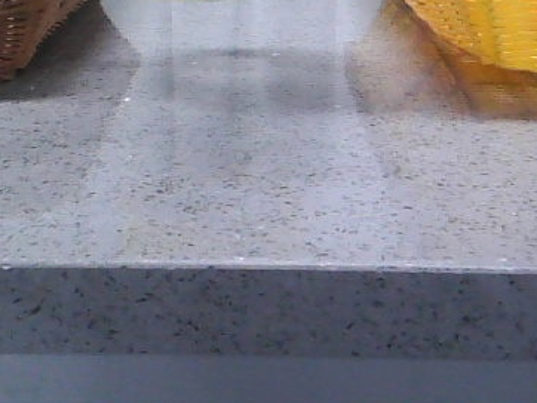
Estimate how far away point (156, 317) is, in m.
0.258
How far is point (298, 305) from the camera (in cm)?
25.5
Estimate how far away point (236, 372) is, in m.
0.292
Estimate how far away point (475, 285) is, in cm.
25.0
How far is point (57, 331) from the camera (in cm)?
26.1
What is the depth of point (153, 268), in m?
0.252
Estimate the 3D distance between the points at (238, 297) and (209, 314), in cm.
1.3
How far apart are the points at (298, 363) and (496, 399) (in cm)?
8.2
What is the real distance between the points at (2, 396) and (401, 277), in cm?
17.0
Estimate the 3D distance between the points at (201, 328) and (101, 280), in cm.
3.9
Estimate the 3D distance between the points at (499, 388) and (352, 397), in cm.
5.9
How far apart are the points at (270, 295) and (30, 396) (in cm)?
11.7
